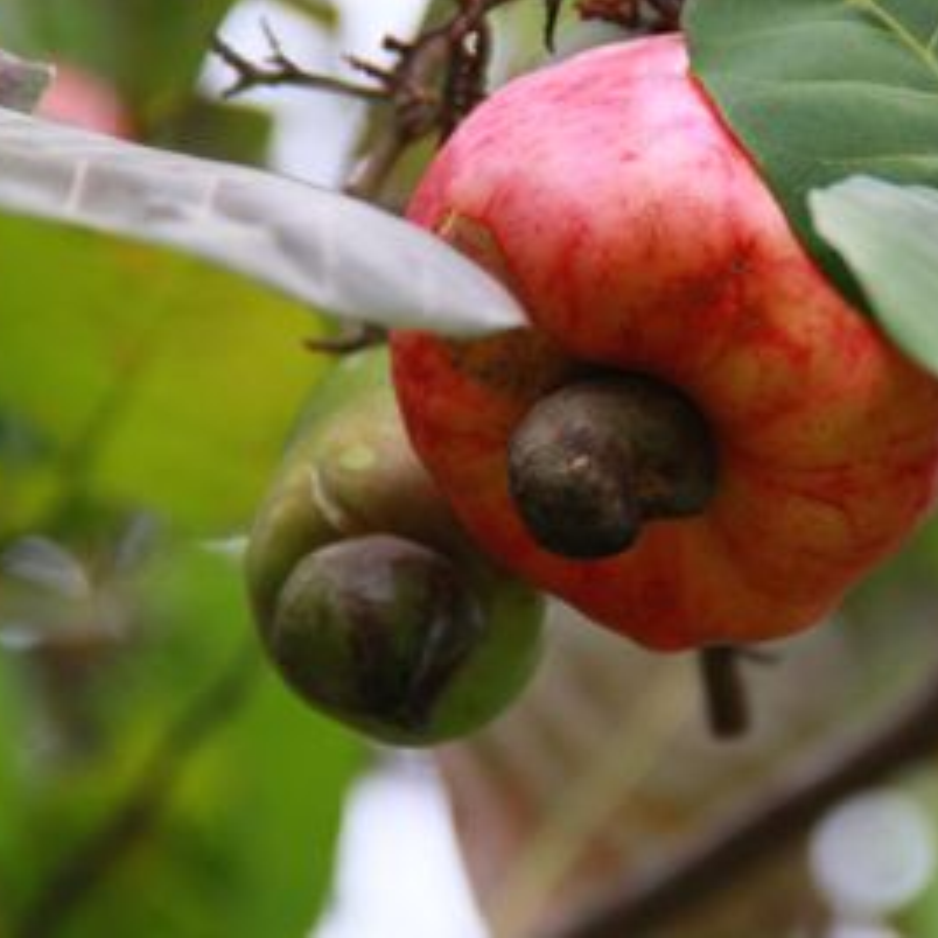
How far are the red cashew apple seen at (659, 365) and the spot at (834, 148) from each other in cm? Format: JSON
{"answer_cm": 3.1}
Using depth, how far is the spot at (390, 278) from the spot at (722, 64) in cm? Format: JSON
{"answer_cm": 8.0}
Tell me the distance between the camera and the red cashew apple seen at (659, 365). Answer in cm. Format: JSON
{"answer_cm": 53.5}
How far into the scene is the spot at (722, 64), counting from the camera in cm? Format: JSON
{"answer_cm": 54.0}
